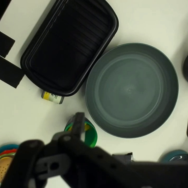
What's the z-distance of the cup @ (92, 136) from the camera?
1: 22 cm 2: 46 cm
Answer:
2
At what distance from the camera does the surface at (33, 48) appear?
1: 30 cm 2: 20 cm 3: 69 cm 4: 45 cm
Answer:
4
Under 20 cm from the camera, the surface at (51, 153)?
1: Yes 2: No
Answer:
1
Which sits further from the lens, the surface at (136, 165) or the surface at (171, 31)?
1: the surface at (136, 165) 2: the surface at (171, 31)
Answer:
2
